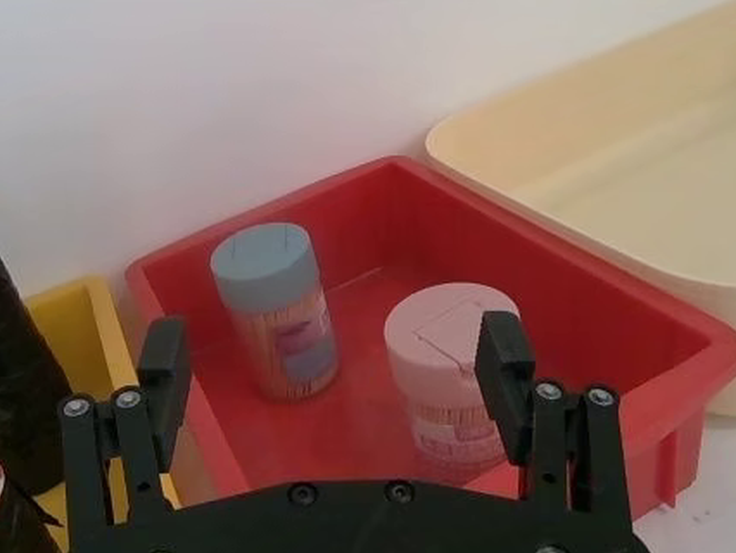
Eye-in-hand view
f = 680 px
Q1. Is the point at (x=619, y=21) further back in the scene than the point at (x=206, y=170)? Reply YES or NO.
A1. YES.

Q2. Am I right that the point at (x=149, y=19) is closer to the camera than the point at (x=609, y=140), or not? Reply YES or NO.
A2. YES.

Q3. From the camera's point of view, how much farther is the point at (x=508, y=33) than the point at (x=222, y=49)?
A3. 0.074 m.

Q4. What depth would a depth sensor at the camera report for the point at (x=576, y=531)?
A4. 0.115 m.

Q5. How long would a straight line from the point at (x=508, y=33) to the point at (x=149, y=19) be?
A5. 0.218 m.

